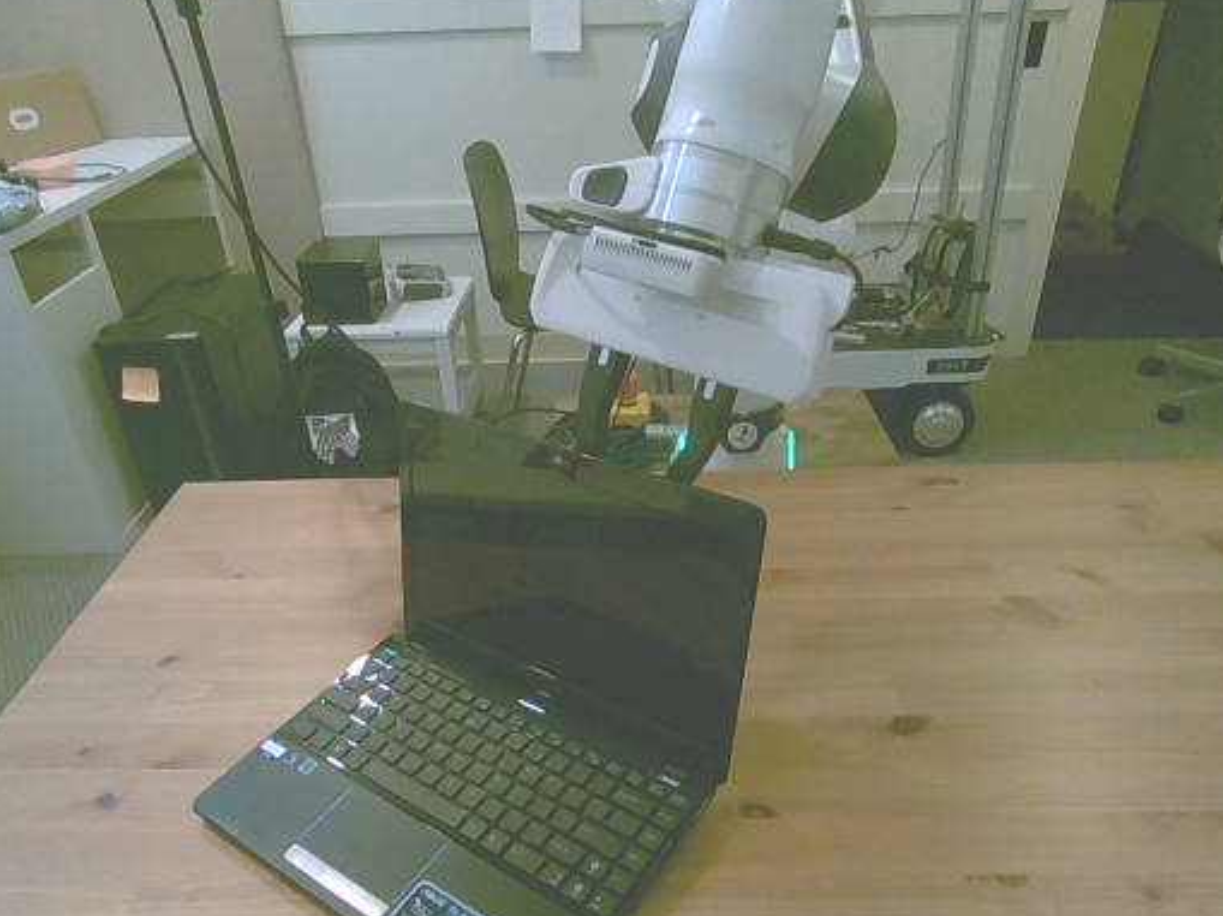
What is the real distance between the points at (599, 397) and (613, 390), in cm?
1.3
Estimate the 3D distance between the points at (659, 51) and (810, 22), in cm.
10.5
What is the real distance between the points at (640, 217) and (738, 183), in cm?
6.3
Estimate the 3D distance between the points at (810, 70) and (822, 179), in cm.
10.5
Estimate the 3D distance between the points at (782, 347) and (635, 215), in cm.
11.9
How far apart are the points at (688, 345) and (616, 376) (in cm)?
6.1
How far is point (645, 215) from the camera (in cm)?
55.7
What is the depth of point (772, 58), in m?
0.52
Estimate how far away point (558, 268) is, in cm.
60.7
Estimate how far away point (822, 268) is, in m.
0.55
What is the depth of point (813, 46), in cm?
52.5
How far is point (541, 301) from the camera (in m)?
0.61
